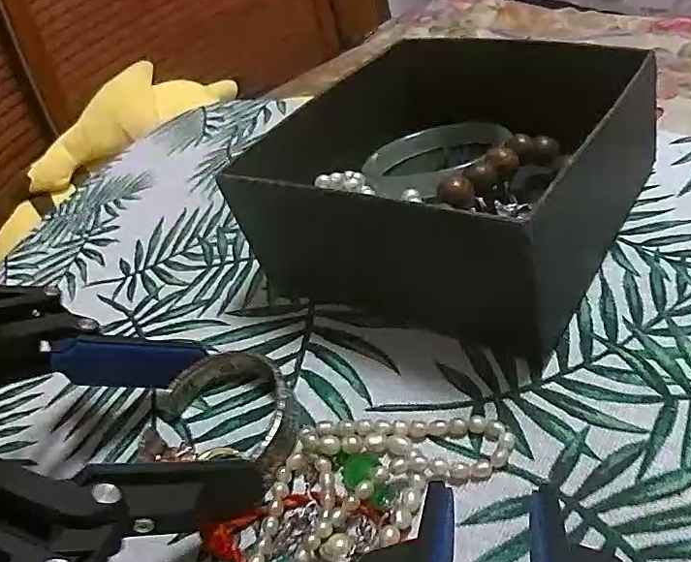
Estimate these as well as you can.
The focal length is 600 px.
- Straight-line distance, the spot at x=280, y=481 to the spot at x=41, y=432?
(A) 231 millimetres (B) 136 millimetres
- (B)
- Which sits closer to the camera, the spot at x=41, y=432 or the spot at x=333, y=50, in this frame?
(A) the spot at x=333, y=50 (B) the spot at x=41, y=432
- (B)
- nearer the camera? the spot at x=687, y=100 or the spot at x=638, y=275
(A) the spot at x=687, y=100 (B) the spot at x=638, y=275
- (B)
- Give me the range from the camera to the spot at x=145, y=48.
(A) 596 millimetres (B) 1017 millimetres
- (B)
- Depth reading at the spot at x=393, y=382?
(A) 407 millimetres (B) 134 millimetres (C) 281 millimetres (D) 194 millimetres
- (D)
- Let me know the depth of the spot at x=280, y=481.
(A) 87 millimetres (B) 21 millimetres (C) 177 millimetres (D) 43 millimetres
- (C)
